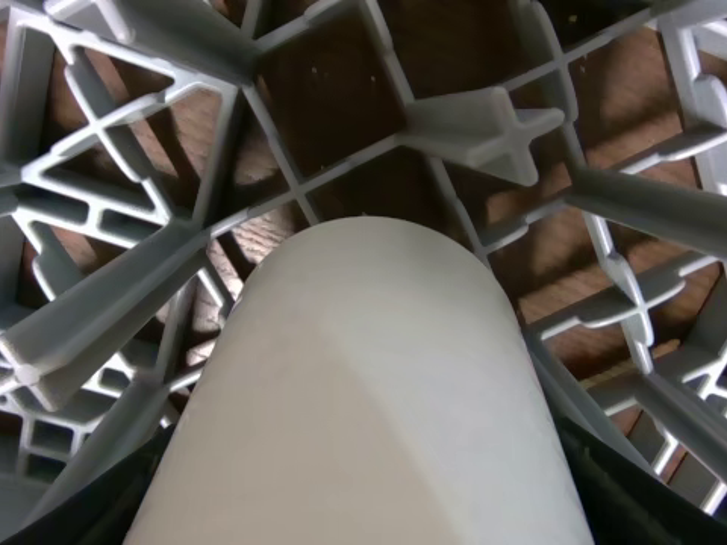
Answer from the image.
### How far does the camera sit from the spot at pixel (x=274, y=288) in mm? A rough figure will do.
91 mm.

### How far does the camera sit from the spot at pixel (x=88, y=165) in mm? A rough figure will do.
145 mm.

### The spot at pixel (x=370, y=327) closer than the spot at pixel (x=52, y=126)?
Yes.

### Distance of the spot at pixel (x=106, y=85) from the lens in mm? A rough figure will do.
141 mm.

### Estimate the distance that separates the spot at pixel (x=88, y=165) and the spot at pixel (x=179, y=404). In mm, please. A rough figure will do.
84 mm.

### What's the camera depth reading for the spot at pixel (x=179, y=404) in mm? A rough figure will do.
170 mm.

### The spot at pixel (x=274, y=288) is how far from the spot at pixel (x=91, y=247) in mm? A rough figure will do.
93 mm.

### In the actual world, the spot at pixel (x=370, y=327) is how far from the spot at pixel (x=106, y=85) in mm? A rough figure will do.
117 mm.

